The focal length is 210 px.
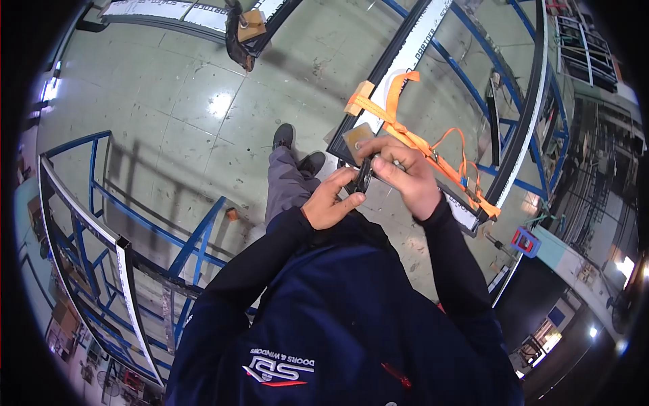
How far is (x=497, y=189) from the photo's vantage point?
0.602 meters

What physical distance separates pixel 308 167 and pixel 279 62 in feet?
2.239

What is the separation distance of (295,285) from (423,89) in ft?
4.876

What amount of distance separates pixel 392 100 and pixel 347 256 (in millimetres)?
325

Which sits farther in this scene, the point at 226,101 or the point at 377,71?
the point at 226,101

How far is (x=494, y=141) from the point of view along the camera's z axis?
1.230 m

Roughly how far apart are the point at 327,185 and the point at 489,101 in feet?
5.207

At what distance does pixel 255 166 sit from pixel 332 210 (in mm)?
1010

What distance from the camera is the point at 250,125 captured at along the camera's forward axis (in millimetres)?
1105

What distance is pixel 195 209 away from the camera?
123.7cm

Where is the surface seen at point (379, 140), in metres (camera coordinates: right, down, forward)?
(0.062, -0.087, 0.278)

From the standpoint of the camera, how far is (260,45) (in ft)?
1.115

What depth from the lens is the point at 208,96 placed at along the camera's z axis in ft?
3.172

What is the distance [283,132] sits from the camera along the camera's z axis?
110.9 cm

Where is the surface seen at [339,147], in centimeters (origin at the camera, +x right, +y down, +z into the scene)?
(1.1, -11.8, 43.3)

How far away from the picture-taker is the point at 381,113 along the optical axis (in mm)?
412

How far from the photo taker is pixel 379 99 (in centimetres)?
39.6

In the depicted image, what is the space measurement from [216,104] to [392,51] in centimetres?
108.1

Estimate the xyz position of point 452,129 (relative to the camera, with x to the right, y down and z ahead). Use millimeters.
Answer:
(941, -588, 1393)
